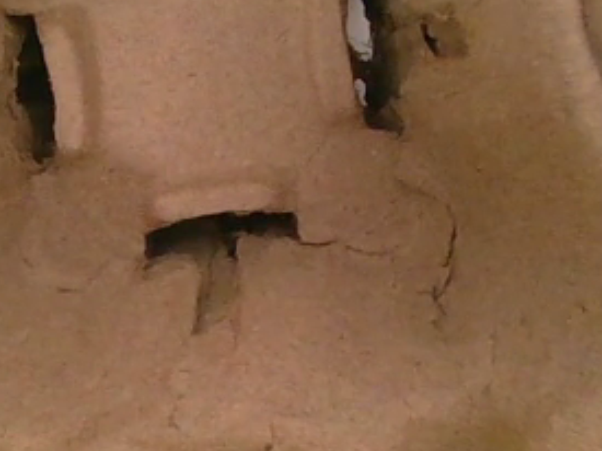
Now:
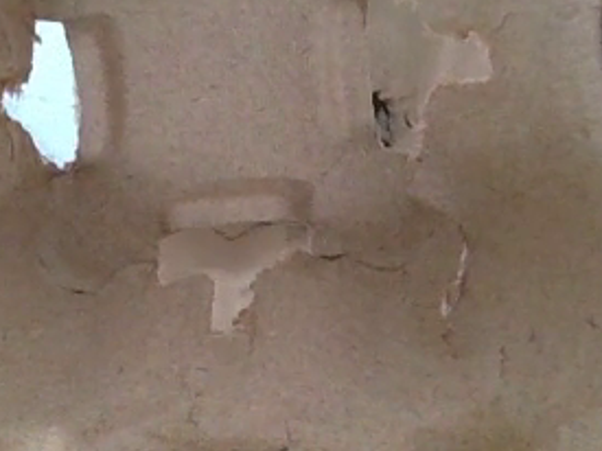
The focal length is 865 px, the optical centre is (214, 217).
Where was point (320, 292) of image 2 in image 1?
moved
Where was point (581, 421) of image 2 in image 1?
moved
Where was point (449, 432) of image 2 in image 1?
moved
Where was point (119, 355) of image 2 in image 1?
moved
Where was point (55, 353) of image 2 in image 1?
moved
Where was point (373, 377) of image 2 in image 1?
moved
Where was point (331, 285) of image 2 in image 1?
moved
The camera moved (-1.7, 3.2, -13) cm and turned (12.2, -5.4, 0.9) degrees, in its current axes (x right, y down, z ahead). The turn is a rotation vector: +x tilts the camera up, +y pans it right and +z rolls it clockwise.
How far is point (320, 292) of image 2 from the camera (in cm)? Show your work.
Same point in image 1: it moved, so can't triangulate
Estimated depth ≈ 10.8 cm
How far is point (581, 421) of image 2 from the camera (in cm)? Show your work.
Same point in image 1: it moved, so can't triangulate
Estimated depth ≈ 8.5 cm
